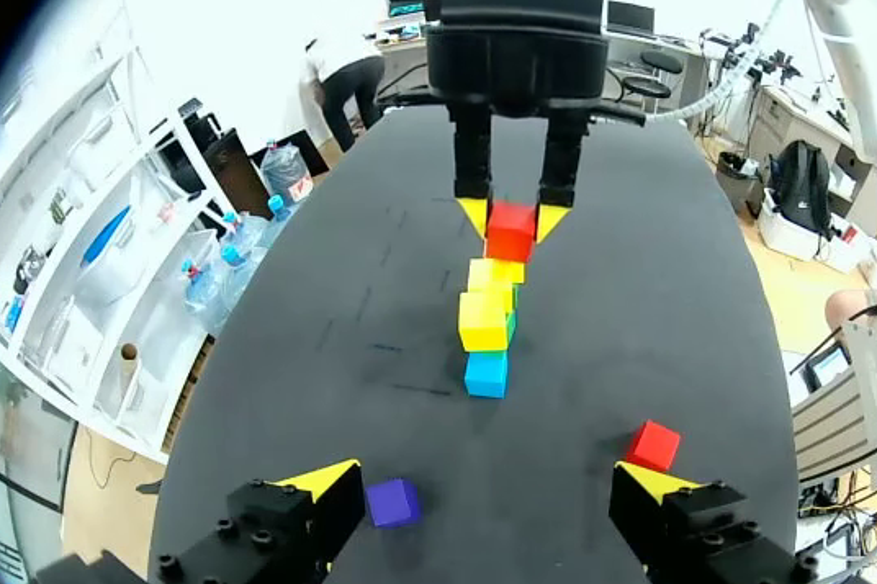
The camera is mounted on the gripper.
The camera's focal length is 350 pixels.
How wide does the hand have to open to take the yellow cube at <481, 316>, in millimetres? 30
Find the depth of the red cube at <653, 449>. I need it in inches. 9
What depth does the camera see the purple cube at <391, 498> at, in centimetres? 22
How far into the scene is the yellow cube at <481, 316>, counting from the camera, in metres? 0.22
